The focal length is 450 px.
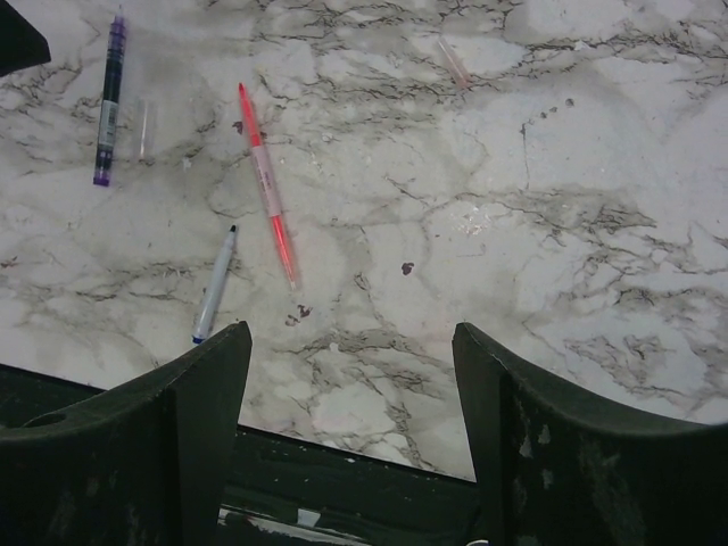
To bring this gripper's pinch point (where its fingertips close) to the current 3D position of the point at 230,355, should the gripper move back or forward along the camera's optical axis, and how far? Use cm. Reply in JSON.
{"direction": "back", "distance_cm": 2.2}

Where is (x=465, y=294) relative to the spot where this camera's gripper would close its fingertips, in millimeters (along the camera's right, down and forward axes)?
(74, -7, 161)

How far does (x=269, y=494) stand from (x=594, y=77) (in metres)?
0.372

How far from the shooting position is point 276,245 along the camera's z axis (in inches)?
12.36

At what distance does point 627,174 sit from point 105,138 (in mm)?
359

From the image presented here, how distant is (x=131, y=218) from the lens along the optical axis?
317mm

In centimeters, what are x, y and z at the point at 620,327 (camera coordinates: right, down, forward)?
(17.5, 3.5, 30.7)

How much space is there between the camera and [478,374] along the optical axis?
113 mm

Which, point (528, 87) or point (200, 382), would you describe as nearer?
point (200, 382)

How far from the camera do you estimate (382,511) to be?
0.325 metres

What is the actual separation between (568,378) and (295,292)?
0.660 feet

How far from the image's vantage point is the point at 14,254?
1.062 feet

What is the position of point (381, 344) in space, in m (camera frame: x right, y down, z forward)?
(0.010, 0.048, 0.316)

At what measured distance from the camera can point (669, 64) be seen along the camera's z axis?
29.2cm

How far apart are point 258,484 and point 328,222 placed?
0.655ft

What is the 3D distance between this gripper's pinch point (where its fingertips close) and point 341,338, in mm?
170

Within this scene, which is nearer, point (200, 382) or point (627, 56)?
point (200, 382)

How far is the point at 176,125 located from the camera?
1.019 ft

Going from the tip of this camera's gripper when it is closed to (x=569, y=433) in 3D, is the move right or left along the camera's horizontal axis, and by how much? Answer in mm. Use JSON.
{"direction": "right", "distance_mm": 34}

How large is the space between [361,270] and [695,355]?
240mm

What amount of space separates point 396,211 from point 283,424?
174mm

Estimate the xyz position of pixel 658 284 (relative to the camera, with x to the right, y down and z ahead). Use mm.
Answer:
(200, 6, 303)

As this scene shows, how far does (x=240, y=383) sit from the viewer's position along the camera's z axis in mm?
139

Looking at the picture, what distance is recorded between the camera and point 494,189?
11.96 inches
